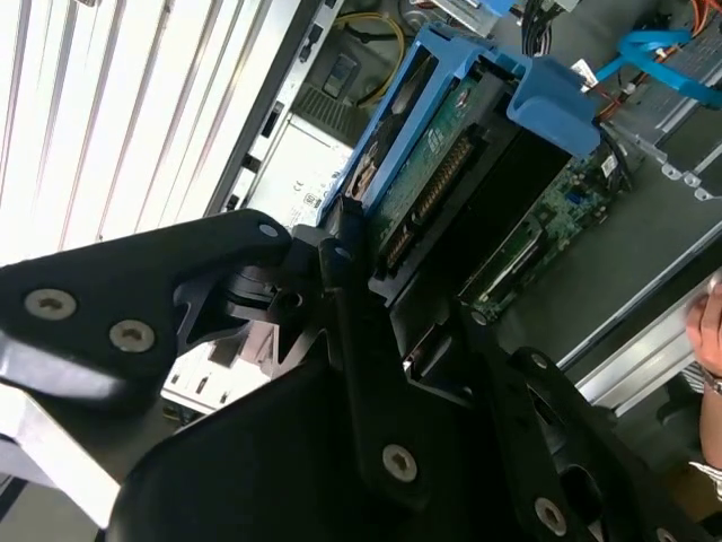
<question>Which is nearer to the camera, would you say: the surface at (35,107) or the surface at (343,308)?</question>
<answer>the surface at (343,308)</answer>
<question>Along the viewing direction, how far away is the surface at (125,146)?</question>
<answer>49.3 cm</answer>
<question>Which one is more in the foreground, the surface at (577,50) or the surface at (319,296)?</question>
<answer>the surface at (319,296)</answer>
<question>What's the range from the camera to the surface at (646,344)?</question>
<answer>60.8 cm</answer>
